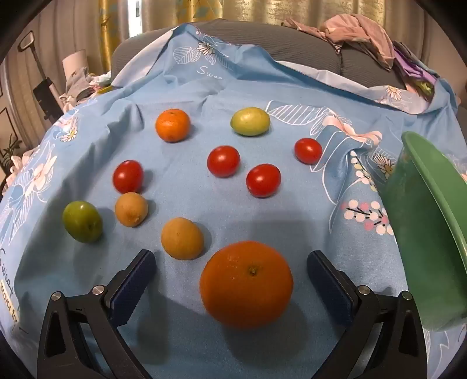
**What gripper opening do I need for the small red tomato located at column 263, row 178? Tell me briefly.**
About 2.7 centimeters, judging by the image.

**From where this photo was taken, how far away is the small red tomato located at column 263, row 178? Tell me briefly.**
I'd say 13.3 centimeters.

**How much distance separates the camera from the dark red tomato located at column 128, row 174? Tell me briefly.**
It's about 12.6 centimeters away.

